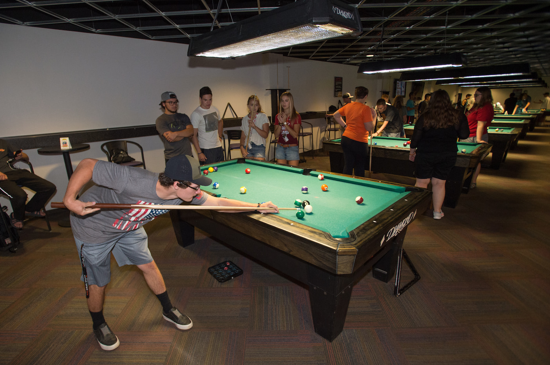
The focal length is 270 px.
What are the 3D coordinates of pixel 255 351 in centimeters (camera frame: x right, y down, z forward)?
(-12, 107, 169)

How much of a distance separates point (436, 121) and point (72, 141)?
494 cm

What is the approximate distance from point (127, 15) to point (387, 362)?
4737mm

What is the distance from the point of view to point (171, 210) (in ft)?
8.90

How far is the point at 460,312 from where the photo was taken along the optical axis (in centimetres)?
198

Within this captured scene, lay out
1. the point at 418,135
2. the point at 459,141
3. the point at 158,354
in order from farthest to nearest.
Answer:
1. the point at 459,141
2. the point at 418,135
3. the point at 158,354

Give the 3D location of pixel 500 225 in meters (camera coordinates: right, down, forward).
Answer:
(2.78, 0.54, 3.35)

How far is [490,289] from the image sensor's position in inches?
87.6

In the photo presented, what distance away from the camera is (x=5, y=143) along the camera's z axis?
3310mm

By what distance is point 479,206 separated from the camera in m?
3.95

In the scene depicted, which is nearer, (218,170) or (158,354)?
(158,354)

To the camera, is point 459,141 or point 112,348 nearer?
point 112,348

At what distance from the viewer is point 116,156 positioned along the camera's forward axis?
4.09 m

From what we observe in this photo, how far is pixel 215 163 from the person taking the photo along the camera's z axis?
10.8 feet

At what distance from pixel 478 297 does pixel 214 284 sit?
7.08ft

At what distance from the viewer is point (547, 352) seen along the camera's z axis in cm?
164

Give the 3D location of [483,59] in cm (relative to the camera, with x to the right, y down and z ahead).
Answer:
(730, -431, 958)

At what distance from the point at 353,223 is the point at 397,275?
91 cm

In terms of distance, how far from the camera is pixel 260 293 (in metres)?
2.24

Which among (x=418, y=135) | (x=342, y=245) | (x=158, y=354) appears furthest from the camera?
(x=418, y=135)

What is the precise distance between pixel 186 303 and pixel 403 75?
7263 millimetres

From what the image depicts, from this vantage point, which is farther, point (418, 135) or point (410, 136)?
point (410, 136)

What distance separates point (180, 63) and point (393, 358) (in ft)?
18.0
